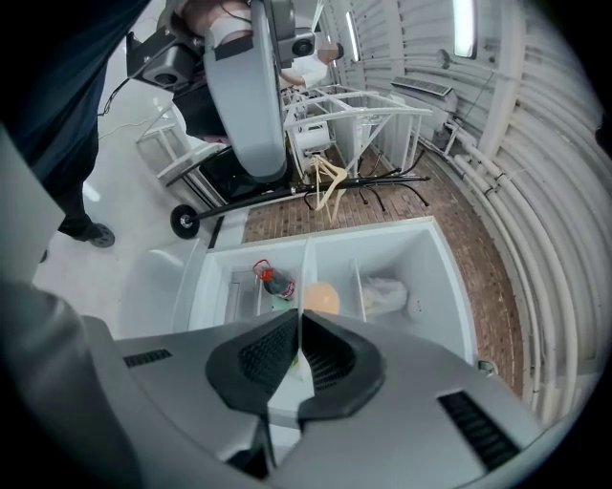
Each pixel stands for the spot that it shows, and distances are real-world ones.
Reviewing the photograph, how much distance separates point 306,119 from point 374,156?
108.5 cm

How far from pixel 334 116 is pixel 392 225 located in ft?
2.60

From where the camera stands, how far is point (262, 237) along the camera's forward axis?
4.173 feet

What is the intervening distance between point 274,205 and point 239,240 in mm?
490

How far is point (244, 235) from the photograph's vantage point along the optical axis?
1.33 metres

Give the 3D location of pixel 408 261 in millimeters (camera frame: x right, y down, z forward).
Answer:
(390, 76, 477)

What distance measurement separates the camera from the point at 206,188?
1.11 meters

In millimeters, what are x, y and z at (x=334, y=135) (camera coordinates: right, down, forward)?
(361, -1339, 1568)

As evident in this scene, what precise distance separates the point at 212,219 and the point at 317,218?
1048 millimetres

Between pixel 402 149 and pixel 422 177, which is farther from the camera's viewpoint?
pixel 402 149

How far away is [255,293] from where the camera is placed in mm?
512

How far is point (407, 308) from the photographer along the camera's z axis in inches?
18.26

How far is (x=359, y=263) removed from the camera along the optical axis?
568 millimetres

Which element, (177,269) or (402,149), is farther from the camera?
(402,149)

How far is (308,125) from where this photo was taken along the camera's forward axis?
0.98 m

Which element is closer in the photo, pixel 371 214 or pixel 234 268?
pixel 234 268

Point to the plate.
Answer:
(323,298)

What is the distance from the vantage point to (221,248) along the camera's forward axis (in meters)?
0.51
